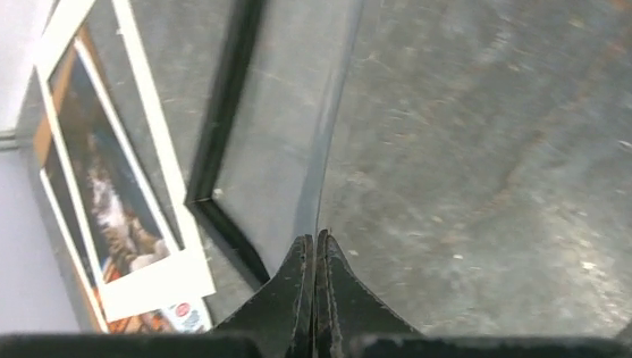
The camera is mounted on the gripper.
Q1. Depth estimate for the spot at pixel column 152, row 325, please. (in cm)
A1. 58.1

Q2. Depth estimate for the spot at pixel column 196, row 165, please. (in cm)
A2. 44.3

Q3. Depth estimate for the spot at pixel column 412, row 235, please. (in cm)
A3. 29.8

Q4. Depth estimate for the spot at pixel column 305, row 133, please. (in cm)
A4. 35.0

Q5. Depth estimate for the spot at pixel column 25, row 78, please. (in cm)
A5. 78.9

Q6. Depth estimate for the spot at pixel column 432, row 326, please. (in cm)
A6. 29.7

